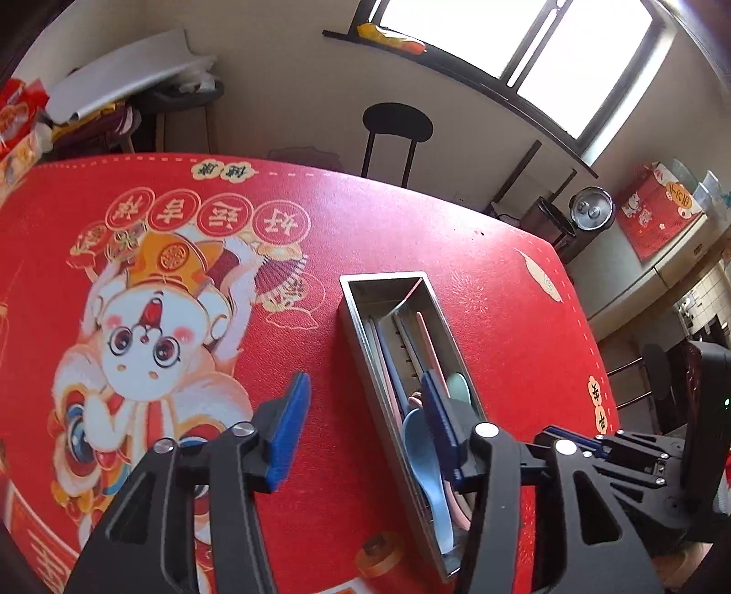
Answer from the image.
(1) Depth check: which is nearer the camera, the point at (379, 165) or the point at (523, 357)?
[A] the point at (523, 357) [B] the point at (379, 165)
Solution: [A] the point at (523, 357)
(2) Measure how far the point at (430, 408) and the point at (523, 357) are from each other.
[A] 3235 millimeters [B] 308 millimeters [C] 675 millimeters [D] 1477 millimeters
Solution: [B] 308 millimeters
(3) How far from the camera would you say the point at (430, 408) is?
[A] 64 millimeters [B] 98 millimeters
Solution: [B] 98 millimeters
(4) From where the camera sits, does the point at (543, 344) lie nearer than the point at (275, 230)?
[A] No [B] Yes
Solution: [A] No
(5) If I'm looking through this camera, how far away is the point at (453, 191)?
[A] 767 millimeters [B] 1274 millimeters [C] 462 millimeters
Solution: [B] 1274 millimeters
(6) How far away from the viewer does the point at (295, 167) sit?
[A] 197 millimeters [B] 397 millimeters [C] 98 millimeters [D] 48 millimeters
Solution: [B] 397 millimeters
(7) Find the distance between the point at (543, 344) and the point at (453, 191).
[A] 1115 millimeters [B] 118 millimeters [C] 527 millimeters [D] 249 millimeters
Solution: [A] 1115 millimeters
